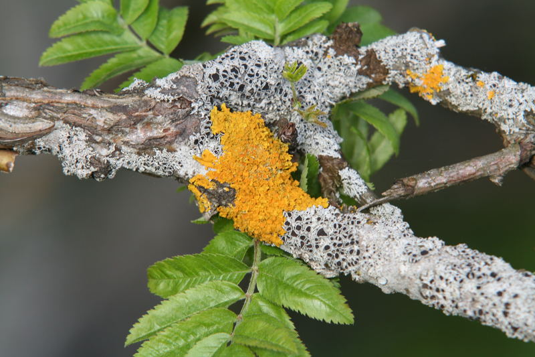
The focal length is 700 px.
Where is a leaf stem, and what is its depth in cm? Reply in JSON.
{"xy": [251, 283], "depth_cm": 22.8}
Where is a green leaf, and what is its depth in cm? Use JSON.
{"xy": [184, 307], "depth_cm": 21.8}
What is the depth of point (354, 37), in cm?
24.5
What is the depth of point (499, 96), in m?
0.23
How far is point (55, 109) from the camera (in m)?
0.21
